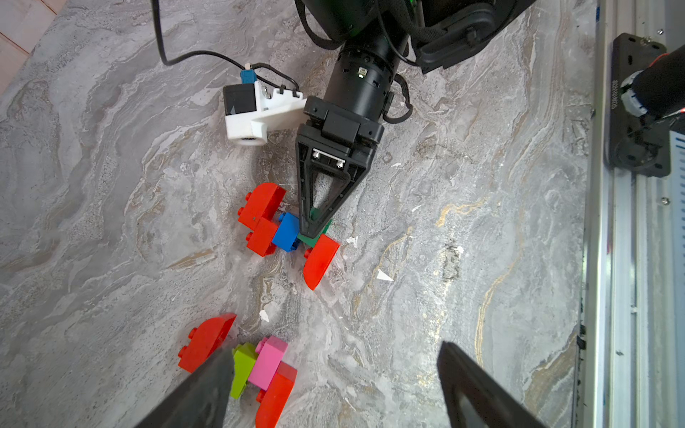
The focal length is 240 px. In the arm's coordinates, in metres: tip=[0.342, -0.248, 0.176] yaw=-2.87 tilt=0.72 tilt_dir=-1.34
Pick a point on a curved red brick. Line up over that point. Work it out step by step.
Curved red brick: pixel (320, 259)
Going straight down, the gripper lands at: (331, 311)
Gap right in the picture ≈ -0.011 m
Gap up in the picture ≈ 0.048 m
Picture right, in the arm's axes = (cos(yaw), sin(yaw)) = (cos(-2.87), sin(-2.87)) = (-0.963, -0.268)
Picture up, in the arm's axes = (-sin(yaw), cos(yaw)) = (0.268, -0.963)
Move = gap right × picture right + gap up × picture up = -0.011 × (-0.963, -0.268) + 0.048 × (0.268, -0.963) = (0.023, -0.043) m
New position = tip + move = (0.342, -0.248) + (0.023, -0.043) = (0.365, -0.291) m
Length of the move = √(0.023² + (-0.043)²) = 0.049 m
Lined up to begin with (within 0.02 m)? 0.049 ≥ 0.02, so no
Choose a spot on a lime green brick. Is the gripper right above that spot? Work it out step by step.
Lime green brick: pixel (243, 364)
Going straight down, the gripper lands at: (331, 311)
Gap right in the picture ≈ -0.077 m
Gap up in the picture ≈ -0.038 m
Picture right, in the arm's axes = (cos(yaw), sin(yaw)) = (cos(-2.87), sin(-2.87)) = (-0.963, -0.268)
Picture up, in the arm's axes = (-sin(yaw), cos(yaw)) = (0.268, -0.963)
Move = gap right × picture right + gap up × picture up = -0.077 × (-0.963, -0.268) + (-0.038) × (0.268, -0.963) = (0.064, 0.057) m
New position = tip + move = (0.342, -0.248) + (0.064, 0.057) = (0.406, -0.191) m
Length of the move = √(0.064² + 0.057²) = 0.086 m
Lined up (within 0.02 m)? 0.086 ≥ 0.02, so no
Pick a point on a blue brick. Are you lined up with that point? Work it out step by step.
Blue brick: pixel (288, 230)
Going straight down, the gripper lands at: (331, 311)
Gap right in the picture ≈ -0.041 m
Gap up in the picture ≈ 0.072 m
Picture right, in the arm's axes = (cos(yaw), sin(yaw)) = (cos(-2.87), sin(-2.87)) = (-0.963, -0.268)
Picture up, in the arm's axes = (-sin(yaw), cos(yaw)) = (0.268, -0.963)
Move = gap right × picture right + gap up × picture up = -0.041 × (-0.963, -0.268) + 0.072 × (0.268, -0.963) = (0.059, -0.058) m
New position = tip + move = (0.342, -0.248) + (0.059, -0.058) = (0.401, -0.306) m
Length of the move = √(0.059² + (-0.058)²) = 0.083 m
Lined up (within 0.02 m)? 0.083 ≥ 0.02, so no
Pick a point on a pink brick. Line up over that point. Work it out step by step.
Pink brick: pixel (268, 357)
Going straight down, the gripper lands at: (331, 311)
Gap right in the picture ≈ -0.056 m
Gap up in the picture ≈ -0.032 m
Picture right, in the arm's axes = (cos(yaw), sin(yaw)) = (cos(-2.87), sin(-2.87)) = (-0.963, -0.268)
Picture up, in the arm's axes = (-sin(yaw), cos(yaw)) = (0.268, -0.963)
Move = gap right × picture right + gap up × picture up = -0.056 × (-0.963, -0.268) + (-0.032) × (0.268, -0.963) = (0.045, 0.046) m
New position = tip + move = (0.342, -0.248) + (0.045, 0.046) = (0.387, -0.202) m
Length of the move = √(0.045² + 0.046²) = 0.064 m
Lined up to begin with (within 0.02 m)? 0.064 ≥ 0.02, so no
